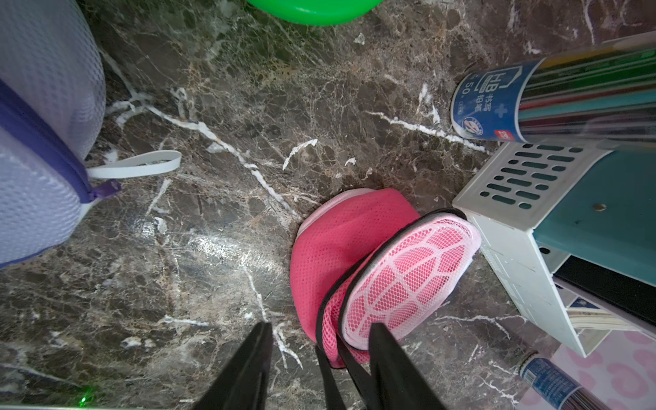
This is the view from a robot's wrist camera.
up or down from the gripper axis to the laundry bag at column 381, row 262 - Down.
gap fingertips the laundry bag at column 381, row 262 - 8 centimeters.
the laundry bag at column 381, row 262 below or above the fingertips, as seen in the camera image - Above.
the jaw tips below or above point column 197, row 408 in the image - Above.
